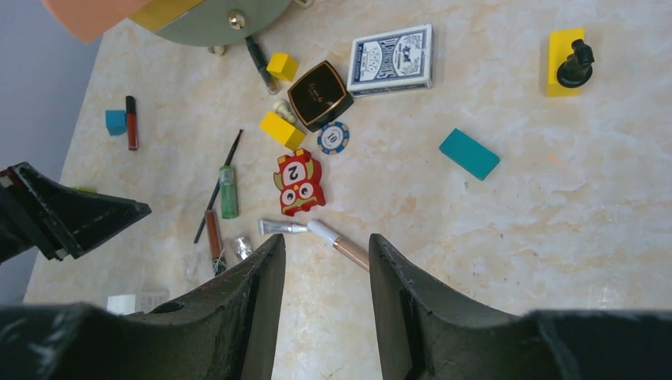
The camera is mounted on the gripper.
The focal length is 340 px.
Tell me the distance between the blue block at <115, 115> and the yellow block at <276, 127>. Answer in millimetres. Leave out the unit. 350
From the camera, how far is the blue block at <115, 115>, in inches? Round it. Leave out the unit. 23
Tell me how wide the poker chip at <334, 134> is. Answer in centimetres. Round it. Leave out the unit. 4
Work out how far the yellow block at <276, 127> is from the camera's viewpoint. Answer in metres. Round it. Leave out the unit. 0.41
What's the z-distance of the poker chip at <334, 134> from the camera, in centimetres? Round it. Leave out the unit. 40
